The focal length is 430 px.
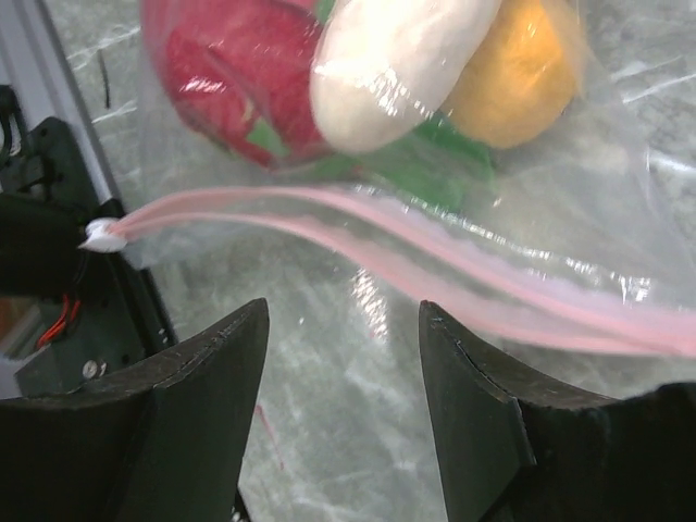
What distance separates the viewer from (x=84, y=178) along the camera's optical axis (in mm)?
297

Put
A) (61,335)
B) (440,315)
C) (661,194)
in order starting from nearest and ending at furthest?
1. (440,315)
2. (661,194)
3. (61,335)

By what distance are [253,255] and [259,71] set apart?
0.118m

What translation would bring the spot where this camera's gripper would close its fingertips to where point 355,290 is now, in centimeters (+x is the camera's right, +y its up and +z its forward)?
(0.5, 0.1, 8.5)

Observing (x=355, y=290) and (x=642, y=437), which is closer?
(x=642, y=437)

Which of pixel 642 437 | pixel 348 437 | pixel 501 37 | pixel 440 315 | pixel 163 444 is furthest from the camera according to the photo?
pixel 348 437

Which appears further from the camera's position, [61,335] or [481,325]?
[61,335]

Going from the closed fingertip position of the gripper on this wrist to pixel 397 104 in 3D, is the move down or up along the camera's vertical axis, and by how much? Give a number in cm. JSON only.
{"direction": "up", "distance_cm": 7.2}

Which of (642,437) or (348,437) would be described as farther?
(348,437)

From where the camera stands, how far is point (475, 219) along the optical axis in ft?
0.711

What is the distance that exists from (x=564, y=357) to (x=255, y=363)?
0.146 metres

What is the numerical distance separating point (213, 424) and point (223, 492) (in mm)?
20

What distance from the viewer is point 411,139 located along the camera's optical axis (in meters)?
0.166

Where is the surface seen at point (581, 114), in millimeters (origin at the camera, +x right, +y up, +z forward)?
(109, 70, 206)

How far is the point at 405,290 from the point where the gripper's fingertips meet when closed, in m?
0.082

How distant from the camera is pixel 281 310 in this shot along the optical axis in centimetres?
24.7

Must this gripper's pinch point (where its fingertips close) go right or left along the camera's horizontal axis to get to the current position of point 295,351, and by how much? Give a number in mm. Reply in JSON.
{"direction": "left", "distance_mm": 29}

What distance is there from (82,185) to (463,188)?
0.848 ft

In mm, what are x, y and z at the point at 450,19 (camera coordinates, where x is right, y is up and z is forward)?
(31, 79, 140)

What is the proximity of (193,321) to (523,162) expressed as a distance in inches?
8.33

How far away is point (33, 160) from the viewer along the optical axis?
30.6cm

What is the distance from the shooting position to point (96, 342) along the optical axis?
10.78 inches

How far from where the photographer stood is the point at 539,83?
6.10 inches

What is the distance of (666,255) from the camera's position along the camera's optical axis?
19.0 centimetres

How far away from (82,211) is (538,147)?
288 millimetres

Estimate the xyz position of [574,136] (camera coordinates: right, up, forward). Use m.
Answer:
(0.106, 0.060, 0.206)

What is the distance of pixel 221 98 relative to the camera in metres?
0.176
